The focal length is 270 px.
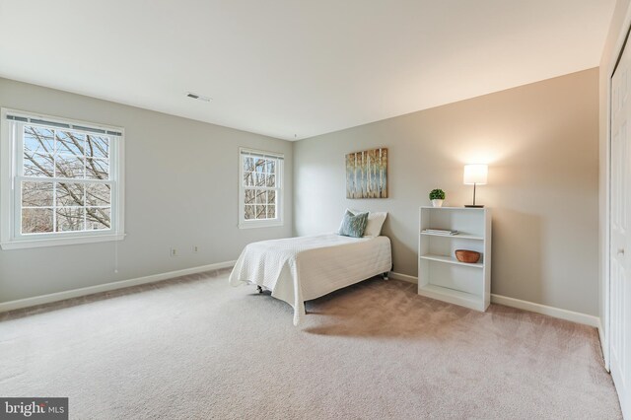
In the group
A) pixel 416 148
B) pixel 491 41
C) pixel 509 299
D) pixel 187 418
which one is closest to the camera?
pixel 187 418

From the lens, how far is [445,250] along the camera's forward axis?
346cm

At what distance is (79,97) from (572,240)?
18.5 ft

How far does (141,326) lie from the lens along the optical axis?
2.47m

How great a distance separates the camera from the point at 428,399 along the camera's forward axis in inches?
62.1

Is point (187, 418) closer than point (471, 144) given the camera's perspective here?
Yes

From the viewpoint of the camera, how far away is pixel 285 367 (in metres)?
1.88

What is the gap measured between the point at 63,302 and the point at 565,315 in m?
5.35

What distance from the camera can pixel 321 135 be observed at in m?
4.98

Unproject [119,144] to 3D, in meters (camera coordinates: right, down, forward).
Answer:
(-2.56, -0.86, 3.48)

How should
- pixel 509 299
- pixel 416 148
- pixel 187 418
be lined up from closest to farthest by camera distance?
pixel 187 418 < pixel 509 299 < pixel 416 148

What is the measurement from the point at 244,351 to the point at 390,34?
106 inches

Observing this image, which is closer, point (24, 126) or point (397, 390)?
point (397, 390)

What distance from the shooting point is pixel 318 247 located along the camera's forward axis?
9.80 feet

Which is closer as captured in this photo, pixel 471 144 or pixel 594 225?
pixel 594 225

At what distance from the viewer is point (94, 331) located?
93.4 inches

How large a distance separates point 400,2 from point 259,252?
2581 mm

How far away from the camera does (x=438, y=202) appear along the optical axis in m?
3.33

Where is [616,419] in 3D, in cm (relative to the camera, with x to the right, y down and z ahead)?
(162, 112, 143)

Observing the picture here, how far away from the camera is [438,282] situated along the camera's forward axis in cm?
347

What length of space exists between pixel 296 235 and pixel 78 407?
4186mm

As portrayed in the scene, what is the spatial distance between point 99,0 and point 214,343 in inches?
101

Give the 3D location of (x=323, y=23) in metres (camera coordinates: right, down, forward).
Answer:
(0.06, -1.34, 1.91)
